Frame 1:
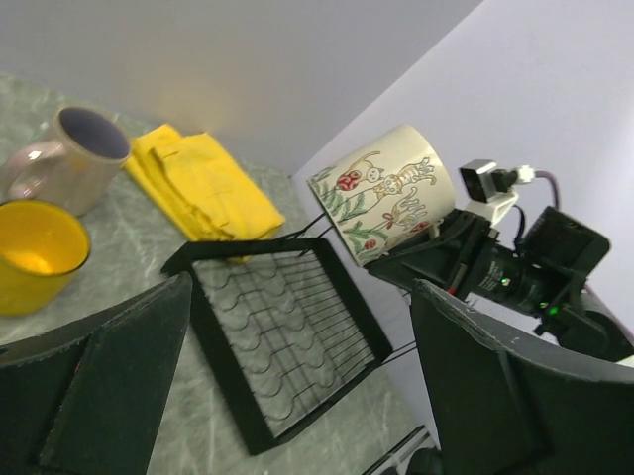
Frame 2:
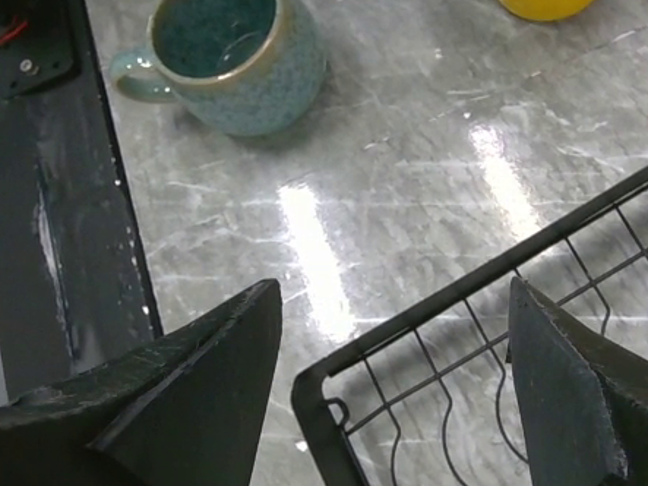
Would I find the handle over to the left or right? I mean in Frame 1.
left
